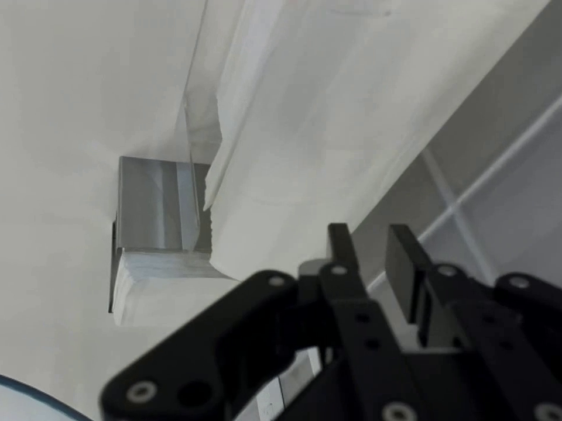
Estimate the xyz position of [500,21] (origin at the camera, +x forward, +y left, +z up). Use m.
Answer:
(0.162, -0.084, 0.072)

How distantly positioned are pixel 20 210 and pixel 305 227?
384mm

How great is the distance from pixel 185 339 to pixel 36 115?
1.239ft

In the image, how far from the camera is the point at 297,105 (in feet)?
0.645

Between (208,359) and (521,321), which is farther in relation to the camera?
(521,321)

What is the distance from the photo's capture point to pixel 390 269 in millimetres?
168

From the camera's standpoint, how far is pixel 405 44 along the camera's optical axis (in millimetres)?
168

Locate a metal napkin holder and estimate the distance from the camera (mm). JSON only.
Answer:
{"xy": [141, 202], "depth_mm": 438}

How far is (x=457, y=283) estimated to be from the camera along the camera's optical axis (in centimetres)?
11.9

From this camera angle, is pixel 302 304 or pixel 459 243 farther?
pixel 459 243

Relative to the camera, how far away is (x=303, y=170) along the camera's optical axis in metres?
0.225

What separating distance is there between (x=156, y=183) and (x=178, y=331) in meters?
0.377

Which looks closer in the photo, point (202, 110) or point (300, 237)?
point (300, 237)

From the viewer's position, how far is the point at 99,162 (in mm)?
456

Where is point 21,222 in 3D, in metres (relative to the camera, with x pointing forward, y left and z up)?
(0.509, 0.302, -0.014)

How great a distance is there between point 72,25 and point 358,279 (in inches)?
12.76

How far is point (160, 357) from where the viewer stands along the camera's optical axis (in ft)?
0.296

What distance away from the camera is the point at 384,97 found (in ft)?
0.615
